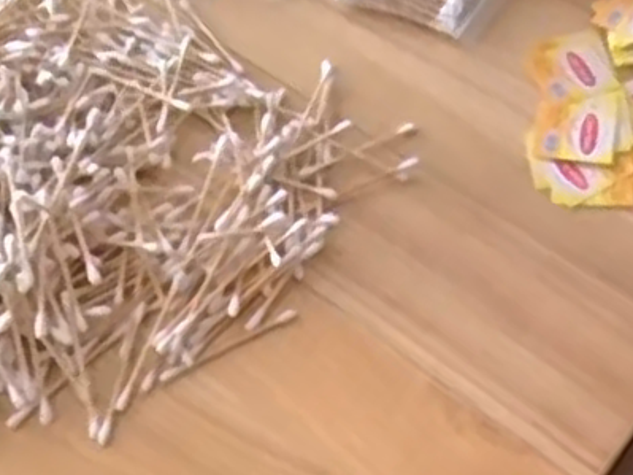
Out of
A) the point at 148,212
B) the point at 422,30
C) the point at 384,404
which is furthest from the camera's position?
the point at 422,30

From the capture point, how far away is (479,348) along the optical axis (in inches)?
19.29

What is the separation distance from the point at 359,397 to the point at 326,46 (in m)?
0.22

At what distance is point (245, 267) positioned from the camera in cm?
51.4

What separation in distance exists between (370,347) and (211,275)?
87 mm

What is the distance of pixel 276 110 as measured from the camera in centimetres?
57.1

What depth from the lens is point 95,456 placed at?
47.9cm

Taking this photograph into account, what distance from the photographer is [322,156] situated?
55.2cm

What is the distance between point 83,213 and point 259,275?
0.09 metres

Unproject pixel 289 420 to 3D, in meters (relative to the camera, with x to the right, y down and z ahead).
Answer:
(-0.012, 0.085, 0.481)

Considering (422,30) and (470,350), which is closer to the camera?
(470,350)

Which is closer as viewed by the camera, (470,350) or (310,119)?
(470,350)

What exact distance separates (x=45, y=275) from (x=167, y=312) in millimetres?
60

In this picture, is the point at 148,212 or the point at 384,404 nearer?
the point at 384,404

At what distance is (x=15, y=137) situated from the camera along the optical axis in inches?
21.09

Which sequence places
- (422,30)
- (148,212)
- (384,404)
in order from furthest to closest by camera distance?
(422,30) → (148,212) → (384,404)

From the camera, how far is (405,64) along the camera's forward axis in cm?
58.8

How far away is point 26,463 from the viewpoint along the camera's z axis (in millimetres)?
480

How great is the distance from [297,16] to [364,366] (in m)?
0.23

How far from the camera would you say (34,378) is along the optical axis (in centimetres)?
49.1

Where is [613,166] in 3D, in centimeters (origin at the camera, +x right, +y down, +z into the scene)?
(15.7, -3.8, 53.3)

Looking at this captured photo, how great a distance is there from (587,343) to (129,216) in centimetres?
23.9

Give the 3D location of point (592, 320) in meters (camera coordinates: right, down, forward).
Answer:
(0.135, 0.040, 0.495)
